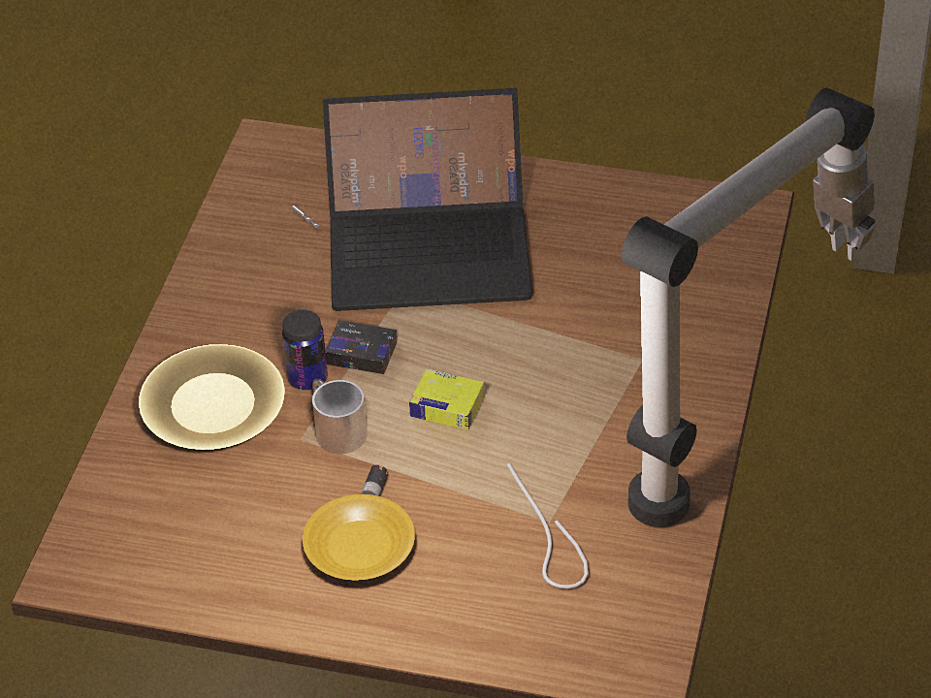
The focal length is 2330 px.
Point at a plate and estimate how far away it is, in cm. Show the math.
Position in the image: (211, 396)
Opposite edges: (139, 404), (283, 389)
Apparent span = √((283 − 139)² + (404 − 389)²) = 145 px
Actual span ≈ 21.3 cm
Depth = focal length × actual span ÷ apparent span = 2330 × 21.3 ÷ 145 = 342.3 cm
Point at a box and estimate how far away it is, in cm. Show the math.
Position in the image: (447, 398)
Opposite edges: (415, 391), (478, 406)
Apparent span = √((478 − 415)² + (406 − 391)²) = 65 px
Actual span ≈ 9.7 cm
Depth = focal length × actual span ÷ apparent span = 2330 × 9.7 ÷ 65 = 347.7 cm
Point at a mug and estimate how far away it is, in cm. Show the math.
Position in the image: (338, 416)
Opposite edges: (336, 380), (342, 453)
Apparent span = √((342 − 336)² + (453 − 380)²) = 73 px
Actual span ≈ 10.5 cm
Depth = focal length × actual span ÷ apparent span = 2330 × 10.5 ÷ 73 = 335.1 cm
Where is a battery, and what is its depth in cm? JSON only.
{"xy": [375, 481], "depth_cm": 329.8}
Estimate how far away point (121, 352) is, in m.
4.859
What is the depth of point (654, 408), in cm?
310.6
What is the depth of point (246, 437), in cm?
337.4
